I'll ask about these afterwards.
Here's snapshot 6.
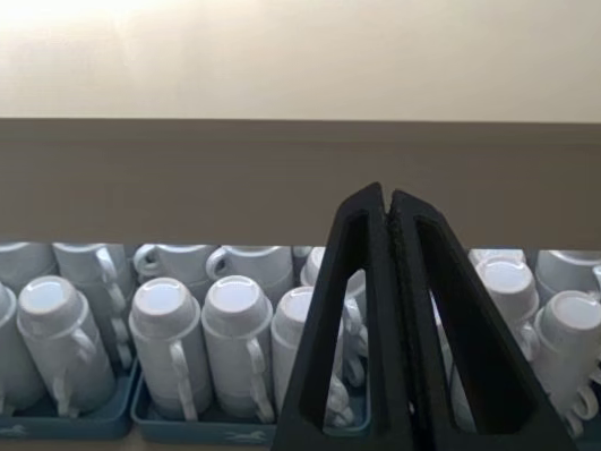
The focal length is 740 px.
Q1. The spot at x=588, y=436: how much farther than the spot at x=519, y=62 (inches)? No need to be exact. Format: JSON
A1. {"value_in": 13}

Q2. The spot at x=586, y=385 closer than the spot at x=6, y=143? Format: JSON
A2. {"value": false}

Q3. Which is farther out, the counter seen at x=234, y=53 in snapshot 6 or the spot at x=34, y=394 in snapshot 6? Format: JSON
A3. {"value": "spot at x=34, y=394 in snapshot 6"}

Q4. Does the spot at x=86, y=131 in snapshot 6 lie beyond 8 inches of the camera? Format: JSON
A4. {"value": true}

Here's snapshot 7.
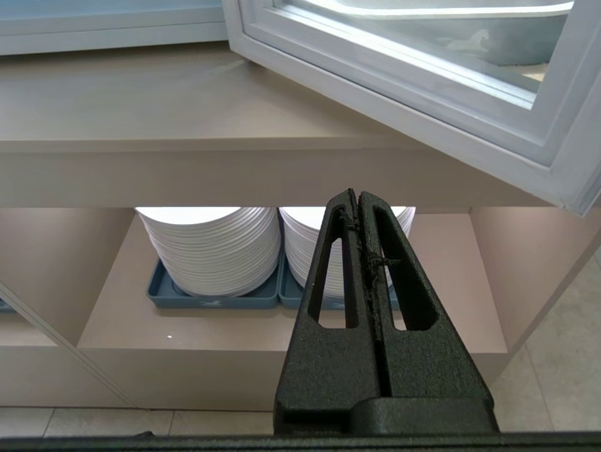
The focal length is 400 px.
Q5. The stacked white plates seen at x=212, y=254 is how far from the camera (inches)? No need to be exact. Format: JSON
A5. {"value_in": 29}

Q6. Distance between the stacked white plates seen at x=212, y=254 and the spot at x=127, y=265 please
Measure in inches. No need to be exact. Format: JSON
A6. {"value_in": 12}

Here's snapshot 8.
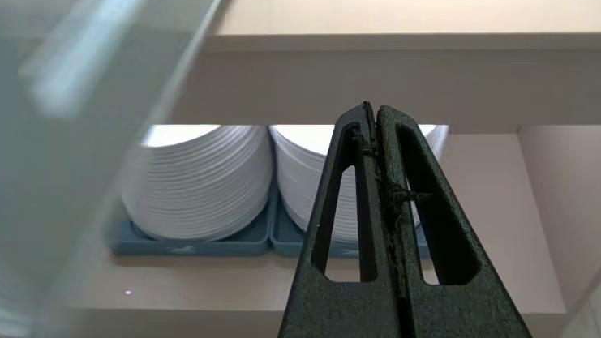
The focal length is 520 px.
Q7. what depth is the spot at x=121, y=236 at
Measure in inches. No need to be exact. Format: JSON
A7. {"value_in": 33}

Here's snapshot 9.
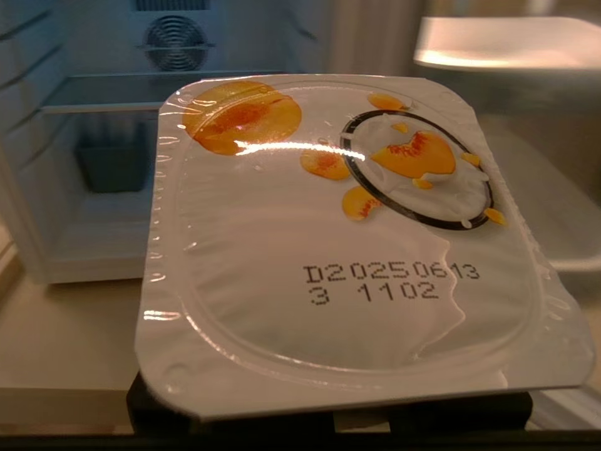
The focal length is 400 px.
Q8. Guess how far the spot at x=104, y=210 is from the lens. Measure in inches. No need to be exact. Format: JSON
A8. {"value_in": 22}

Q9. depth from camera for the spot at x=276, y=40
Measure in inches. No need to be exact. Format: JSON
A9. {"value_in": 22}

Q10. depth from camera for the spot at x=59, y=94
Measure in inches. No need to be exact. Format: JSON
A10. {"value_in": 20}

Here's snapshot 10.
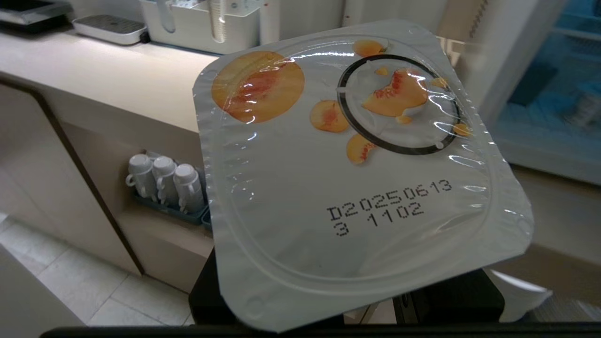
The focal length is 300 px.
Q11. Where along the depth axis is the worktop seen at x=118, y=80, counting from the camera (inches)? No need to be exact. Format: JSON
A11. {"value_in": 26}

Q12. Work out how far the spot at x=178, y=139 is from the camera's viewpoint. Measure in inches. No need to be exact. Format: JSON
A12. {"value_in": 23}

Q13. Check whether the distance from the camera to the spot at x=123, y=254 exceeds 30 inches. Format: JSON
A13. {"value": true}

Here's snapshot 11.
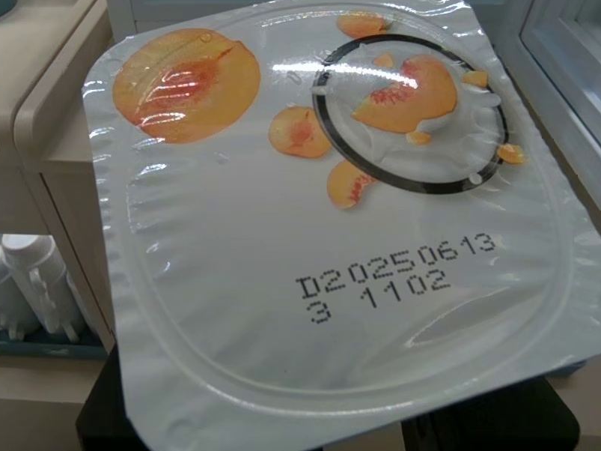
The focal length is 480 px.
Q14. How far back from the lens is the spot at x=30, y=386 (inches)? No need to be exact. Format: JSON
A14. {"value_in": 29}

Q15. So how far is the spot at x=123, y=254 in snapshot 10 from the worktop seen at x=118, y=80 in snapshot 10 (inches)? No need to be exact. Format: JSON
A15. {"value_in": 30}

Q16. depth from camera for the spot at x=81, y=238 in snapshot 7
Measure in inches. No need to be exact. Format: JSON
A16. {"value_in": 33}

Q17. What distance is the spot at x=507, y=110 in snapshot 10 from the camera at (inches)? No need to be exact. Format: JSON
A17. {"value_in": 23}

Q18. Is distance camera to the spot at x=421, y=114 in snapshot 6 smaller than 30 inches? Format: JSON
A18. {"value": true}

